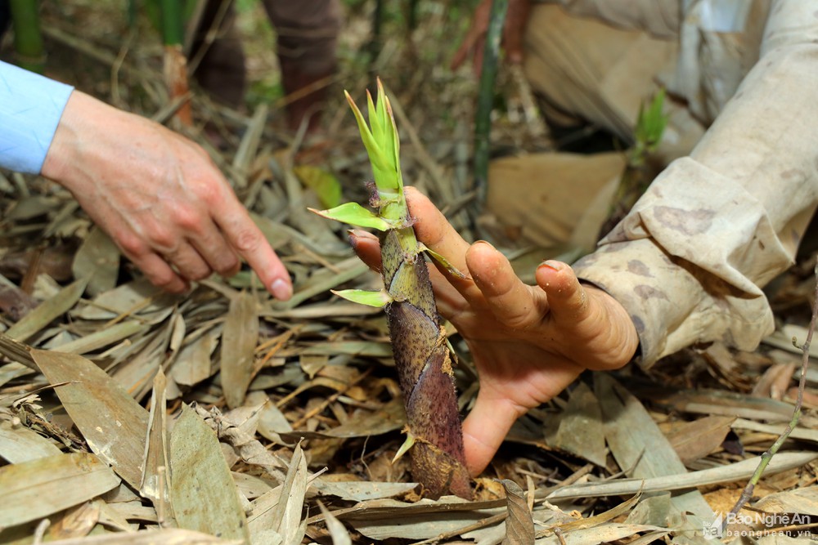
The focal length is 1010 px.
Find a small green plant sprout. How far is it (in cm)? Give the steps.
Position in the image: (408, 311)
Edges: (379, 79), (447, 491)
Span in the image = sqrt((447 - 379)**2 + (491 - 79)**2) = 418 px
Physical span ~ 25.4 cm
Depth = focal length * physical span / span in the image = 1010 * 25.4 / 418 = 61.4 cm
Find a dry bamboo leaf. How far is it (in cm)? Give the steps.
Position in the image: (157, 453)
Edges: (159, 370), (160, 522)
Span in the image = sqrt((160 - 159)**2 + (522 - 370)**2) = 152 px
Physical span ~ 9.5 cm
Depth = focal length * physical span / span in the image = 1010 * 9.5 / 152 = 63.1 cm
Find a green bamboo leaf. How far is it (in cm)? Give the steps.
Position in the image: (391, 131)
Edges: (379, 78), (402, 188)
Span in the image = sqrt((402 - 379)**2 + (188 - 78)**2) = 112 px
Physical span ~ 6.2 cm
Depth = focal length * physical span / span in the image = 1010 * 6.2 / 112 = 55.9 cm
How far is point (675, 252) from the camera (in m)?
0.694
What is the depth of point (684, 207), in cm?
70.4
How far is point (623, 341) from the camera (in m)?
0.646
